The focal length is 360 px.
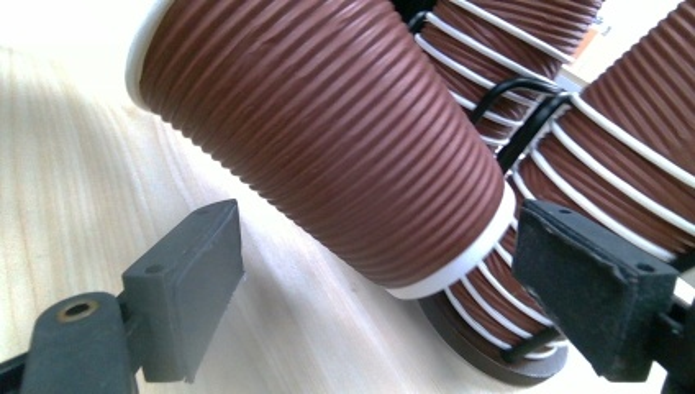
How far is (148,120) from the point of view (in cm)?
23.8

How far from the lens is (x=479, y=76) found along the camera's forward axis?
190 mm

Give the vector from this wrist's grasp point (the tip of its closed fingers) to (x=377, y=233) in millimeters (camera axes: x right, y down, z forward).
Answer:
(0, 5, -6)

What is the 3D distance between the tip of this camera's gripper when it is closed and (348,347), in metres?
0.087

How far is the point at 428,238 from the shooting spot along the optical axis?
4.14 inches

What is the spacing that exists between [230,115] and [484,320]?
165 millimetres

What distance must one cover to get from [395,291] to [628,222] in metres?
0.101

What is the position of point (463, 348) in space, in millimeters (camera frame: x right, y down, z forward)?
(62, 81, 190)

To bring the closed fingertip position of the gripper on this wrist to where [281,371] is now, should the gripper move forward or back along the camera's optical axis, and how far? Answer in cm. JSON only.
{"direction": "forward", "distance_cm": 3.5}

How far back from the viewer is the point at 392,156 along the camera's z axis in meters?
0.097

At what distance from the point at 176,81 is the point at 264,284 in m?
0.112

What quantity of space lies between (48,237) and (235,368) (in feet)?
0.324

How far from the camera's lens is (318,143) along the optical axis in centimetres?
9.4

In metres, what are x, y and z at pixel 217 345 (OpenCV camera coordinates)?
(-0.053, 0.061, 0.145)

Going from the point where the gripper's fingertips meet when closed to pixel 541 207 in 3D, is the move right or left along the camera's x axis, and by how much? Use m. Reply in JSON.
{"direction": "right", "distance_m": 0.041}

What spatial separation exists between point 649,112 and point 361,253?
124 millimetres

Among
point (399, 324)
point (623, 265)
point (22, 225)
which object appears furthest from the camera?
point (399, 324)

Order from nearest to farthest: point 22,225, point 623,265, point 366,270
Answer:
1. point 623,265
2. point 366,270
3. point 22,225

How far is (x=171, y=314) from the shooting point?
6.4 centimetres

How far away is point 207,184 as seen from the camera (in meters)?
0.214

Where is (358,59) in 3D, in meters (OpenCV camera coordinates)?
(0.003, -0.035, 0.090)

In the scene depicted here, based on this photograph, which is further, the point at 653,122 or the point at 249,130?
the point at 653,122

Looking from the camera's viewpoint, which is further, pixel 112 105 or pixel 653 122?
pixel 112 105

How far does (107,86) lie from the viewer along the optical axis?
24.8cm

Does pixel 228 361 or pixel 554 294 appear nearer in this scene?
pixel 554 294

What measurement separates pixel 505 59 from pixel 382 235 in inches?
5.25

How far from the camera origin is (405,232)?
0.343 feet
